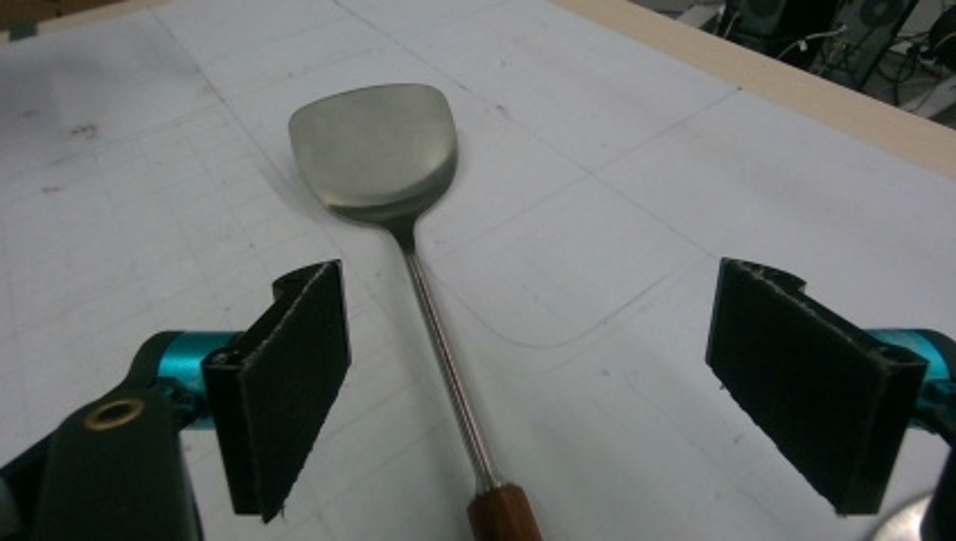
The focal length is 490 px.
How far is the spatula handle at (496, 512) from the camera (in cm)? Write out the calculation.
Physical size ≈ 1.7 cm
Endpoints: (470, 512), (530, 512)
Size in pixels = 530 - 470 = 60 px
Distance = focal length × physical size / size in pixels = 490 × 1.7 / 60 = 13.9 cm
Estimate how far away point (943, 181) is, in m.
0.235
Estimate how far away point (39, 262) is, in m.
0.225
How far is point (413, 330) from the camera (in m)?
0.192
